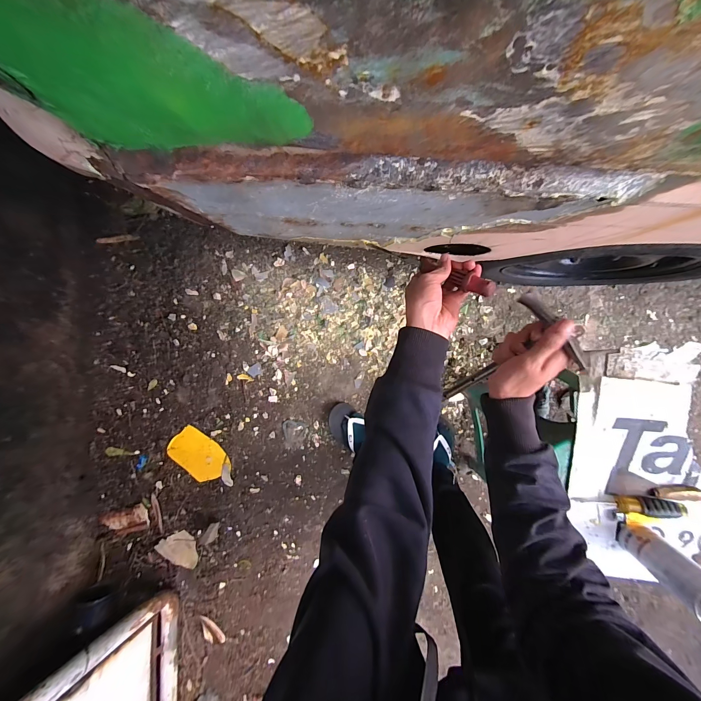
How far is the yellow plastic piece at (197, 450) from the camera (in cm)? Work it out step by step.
Opposite edges: (174, 436), (221, 476)
True size parallel to the image plane ≈ 22.2 cm
Size in the image = √((221 - 174)² + (476 - 436)²) = 62 px
Focal length ≈ 310 px
Distance = focal length × true size / size in the image = 310 × 22.2 / 62 = 111.0 cm
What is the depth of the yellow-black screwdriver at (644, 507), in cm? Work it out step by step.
Opposite edges: (613, 502), (687, 510)
True size parallel to the image plane ≈ 14.3 cm
Size in the image = √((687 - 613)² + (510 - 502)²) = 74 px
Distance = focal length × true size / size in the image = 310 × 14.3 / 74 = 59.9 cm
